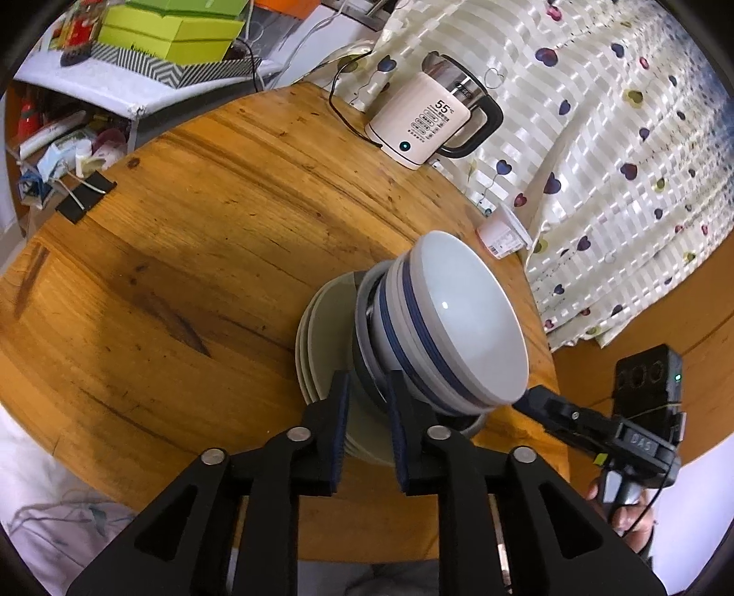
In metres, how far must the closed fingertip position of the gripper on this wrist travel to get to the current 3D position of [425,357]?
0.031

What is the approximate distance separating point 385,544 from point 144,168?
1.151 feet

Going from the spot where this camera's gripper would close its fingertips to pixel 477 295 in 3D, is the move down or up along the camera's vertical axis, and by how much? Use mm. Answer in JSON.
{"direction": "up", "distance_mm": 43}

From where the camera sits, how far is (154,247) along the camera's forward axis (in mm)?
150

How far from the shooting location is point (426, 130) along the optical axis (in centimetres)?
44.3

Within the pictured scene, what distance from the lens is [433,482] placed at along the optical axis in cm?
6.5

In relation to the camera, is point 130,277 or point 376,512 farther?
point 376,512

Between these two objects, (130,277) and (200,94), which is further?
(200,94)

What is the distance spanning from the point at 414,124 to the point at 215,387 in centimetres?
51.6

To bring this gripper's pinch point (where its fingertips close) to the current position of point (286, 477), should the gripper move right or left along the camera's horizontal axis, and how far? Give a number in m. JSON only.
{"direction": "left", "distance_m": 0.019}

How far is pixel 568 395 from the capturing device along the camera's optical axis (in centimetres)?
92.3

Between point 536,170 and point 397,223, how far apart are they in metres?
0.590

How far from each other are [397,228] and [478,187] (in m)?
0.513

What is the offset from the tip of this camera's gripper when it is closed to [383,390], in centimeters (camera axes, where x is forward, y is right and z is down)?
(0.6, 1.0, 0.7)

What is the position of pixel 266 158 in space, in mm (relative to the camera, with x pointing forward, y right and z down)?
(264, -108, -161)

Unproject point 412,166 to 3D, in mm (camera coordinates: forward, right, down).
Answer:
(517, 96, -285)

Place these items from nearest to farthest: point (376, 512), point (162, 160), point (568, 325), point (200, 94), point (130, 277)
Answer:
point (130, 277) → point (376, 512) → point (162, 160) → point (200, 94) → point (568, 325)

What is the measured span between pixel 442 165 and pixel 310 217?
1.780 ft

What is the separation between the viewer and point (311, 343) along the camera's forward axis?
0.512 feet

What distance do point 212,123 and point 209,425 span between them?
1.029ft

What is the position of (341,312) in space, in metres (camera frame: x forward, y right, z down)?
(0.180, -0.015, 0.004)

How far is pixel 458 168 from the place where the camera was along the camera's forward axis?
0.645 metres

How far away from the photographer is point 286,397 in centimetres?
16.5

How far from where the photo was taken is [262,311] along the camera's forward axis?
0.184m

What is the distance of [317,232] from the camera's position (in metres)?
0.256

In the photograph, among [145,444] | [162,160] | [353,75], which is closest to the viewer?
[145,444]

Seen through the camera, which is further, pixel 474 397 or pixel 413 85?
pixel 413 85
